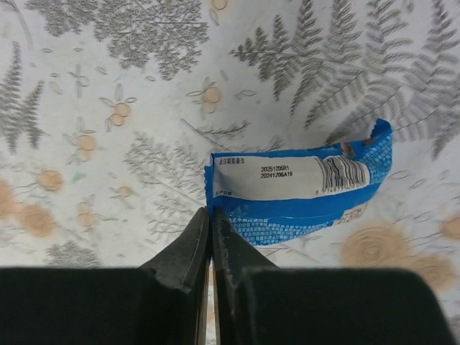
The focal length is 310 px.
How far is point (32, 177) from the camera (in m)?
0.232
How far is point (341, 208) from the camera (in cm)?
16.1
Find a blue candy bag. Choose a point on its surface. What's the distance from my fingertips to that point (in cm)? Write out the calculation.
Where the fingertips would meet: at (211, 214), depth ≈ 14.9 cm
Blue candy bag: at (289, 192), depth ≈ 15.4 cm
Ahead = object depth - fingertip depth = 15.4 - 14.9 = 0.5 cm
Right of the fingertips ≈ 3.9 cm
Down from the fingertips ≈ -1.0 cm
Straight-line distance = √(ahead² + right² + down²) = √(0.5² + 3.9² + (-1.0)²) = 4.1 cm
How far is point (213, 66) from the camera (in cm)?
19.0
